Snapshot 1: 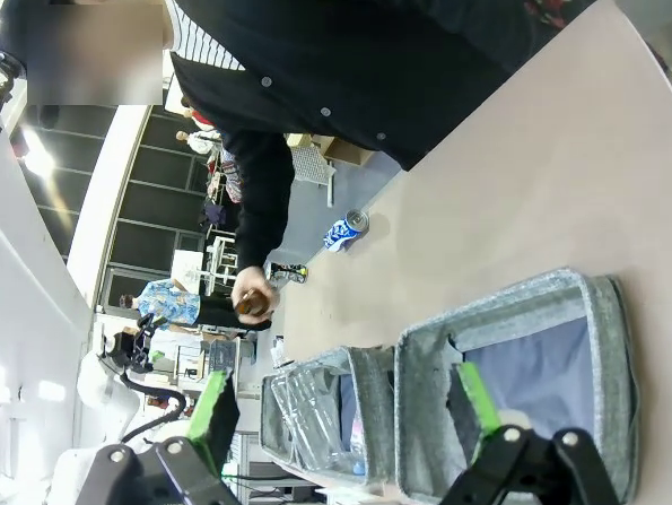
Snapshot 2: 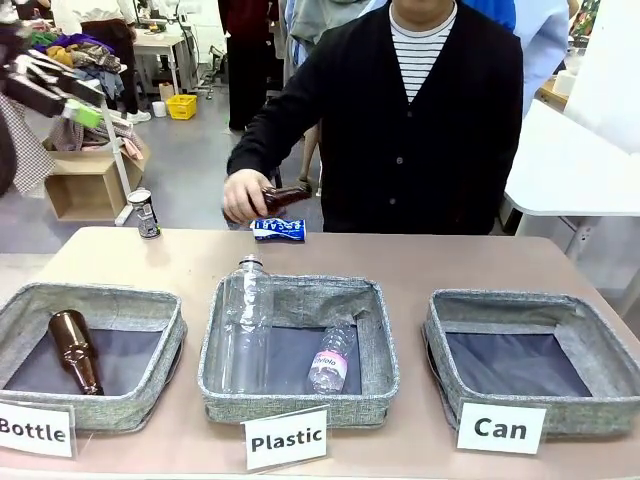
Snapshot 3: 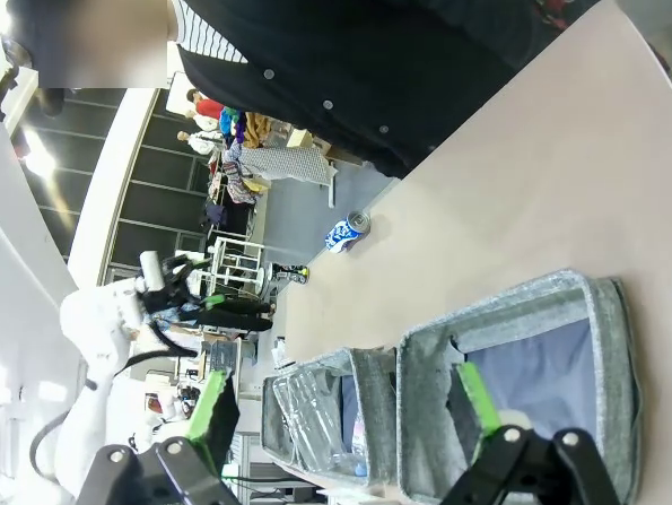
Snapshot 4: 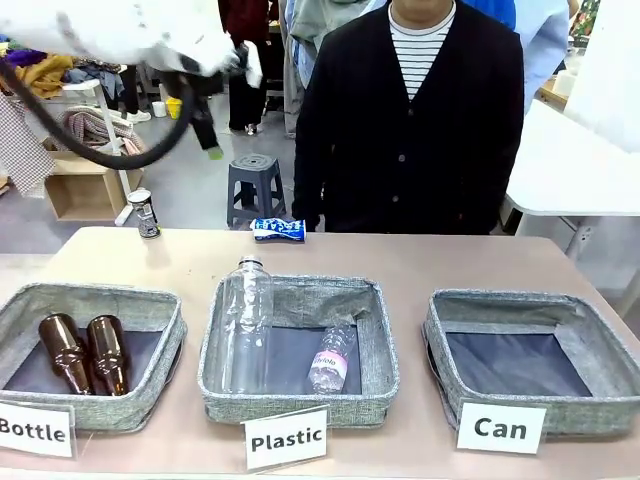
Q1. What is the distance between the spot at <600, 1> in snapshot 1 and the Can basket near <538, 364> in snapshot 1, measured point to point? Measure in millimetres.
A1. 437 millimeters

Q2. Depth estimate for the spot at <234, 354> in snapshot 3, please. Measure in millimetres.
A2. 2409 millimeters

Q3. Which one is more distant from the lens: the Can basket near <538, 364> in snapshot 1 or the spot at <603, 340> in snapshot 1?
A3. the Can basket near <538, 364> in snapshot 1

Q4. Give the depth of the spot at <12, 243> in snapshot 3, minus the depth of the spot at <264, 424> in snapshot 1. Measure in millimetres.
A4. 1375 millimeters

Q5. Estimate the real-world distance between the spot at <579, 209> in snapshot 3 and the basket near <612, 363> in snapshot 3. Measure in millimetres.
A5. 186 millimeters

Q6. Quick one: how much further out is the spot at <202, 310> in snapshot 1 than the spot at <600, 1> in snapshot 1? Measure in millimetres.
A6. 4173 millimeters

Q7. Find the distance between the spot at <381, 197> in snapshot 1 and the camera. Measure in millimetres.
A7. 815 millimeters

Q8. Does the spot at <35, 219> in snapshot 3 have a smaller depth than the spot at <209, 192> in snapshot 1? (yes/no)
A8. yes

